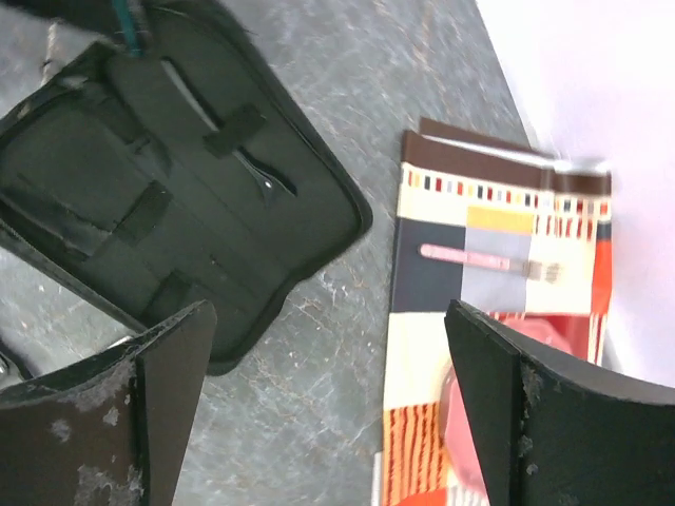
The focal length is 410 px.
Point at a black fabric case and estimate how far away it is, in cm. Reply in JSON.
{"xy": [155, 200], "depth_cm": 29.4}
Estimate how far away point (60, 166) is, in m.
0.268
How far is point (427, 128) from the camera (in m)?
0.412
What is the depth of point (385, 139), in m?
0.393
